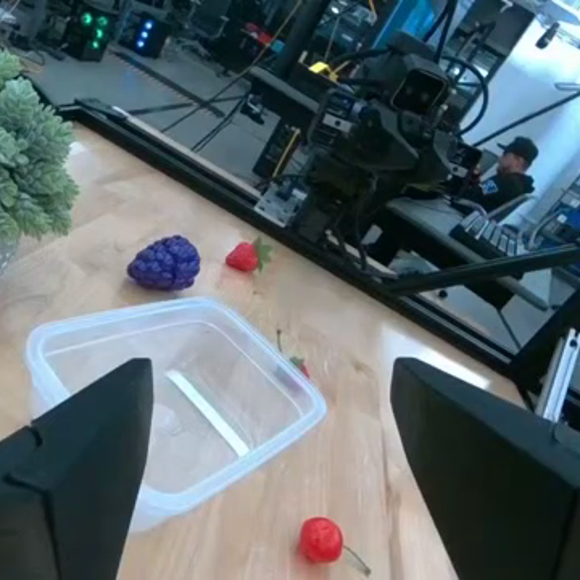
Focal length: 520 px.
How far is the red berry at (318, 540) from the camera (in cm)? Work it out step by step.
Actual size ≈ 2.4 cm
Edge pixels: (300, 540), (342, 540)
Size in the image = 342 - 300 = 42 px
Depth = focal length * actual size / size in the image = 520 * 2.4 / 42 = 29.7 cm
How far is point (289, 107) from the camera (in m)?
1.18
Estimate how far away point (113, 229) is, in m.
0.52
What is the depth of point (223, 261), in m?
0.59
